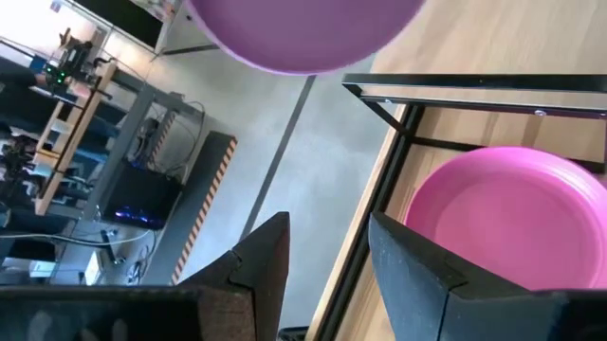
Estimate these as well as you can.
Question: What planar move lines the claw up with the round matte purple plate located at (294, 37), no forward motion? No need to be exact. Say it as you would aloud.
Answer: Left by two centimetres, up by seven centimetres.

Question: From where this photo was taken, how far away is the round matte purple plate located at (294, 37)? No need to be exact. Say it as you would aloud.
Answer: Twenty-three centimetres.

